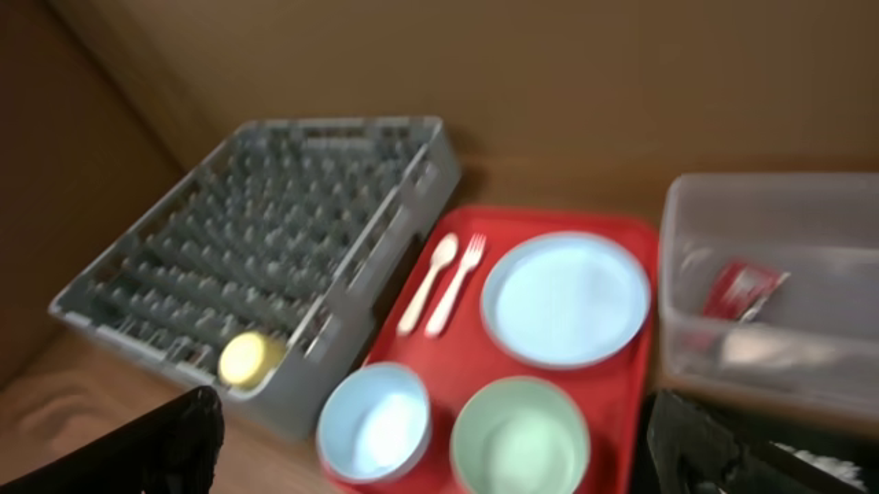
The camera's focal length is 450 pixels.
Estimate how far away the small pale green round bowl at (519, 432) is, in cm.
40.0
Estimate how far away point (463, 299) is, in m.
0.569
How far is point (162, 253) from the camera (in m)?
0.762
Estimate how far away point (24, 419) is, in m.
0.670
